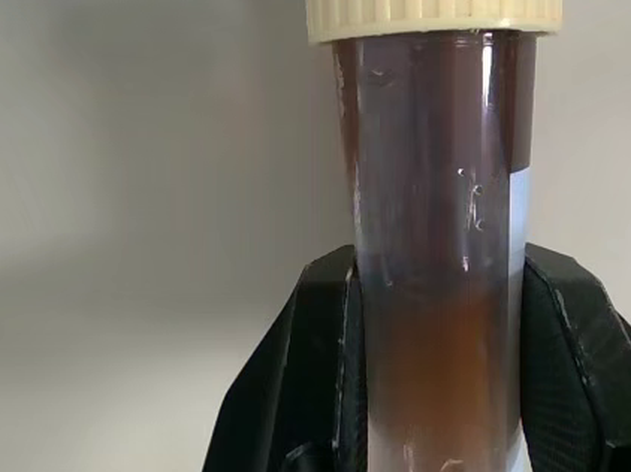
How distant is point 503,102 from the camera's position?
0.234 ft

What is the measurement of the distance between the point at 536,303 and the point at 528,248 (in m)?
0.014

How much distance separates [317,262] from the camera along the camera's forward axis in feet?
0.292

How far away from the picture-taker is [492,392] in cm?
8.1

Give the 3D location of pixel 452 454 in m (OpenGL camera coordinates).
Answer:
(0.019, -0.031, -0.083)

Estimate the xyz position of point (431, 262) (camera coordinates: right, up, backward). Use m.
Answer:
(0.015, -0.003, -0.074)

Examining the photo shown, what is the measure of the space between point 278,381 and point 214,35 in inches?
2.26

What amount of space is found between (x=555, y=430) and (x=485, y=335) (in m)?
0.015

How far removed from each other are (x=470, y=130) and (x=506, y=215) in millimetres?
12

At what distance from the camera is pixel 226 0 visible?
0.094m

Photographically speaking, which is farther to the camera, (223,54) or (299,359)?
(223,54)

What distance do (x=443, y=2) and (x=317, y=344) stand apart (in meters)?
0.042

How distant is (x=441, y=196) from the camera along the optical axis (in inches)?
2.84

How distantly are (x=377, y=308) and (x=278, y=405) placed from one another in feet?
0.072

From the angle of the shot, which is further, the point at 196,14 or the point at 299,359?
the point at 196,14

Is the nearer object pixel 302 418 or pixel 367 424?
pixel 302 418

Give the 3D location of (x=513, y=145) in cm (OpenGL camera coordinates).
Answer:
(2.6, 1.2, -7.4)

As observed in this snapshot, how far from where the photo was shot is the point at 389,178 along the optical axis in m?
0.074

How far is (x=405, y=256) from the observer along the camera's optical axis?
75mm

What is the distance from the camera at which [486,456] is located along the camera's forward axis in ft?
0.275

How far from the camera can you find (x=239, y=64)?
0.096 m
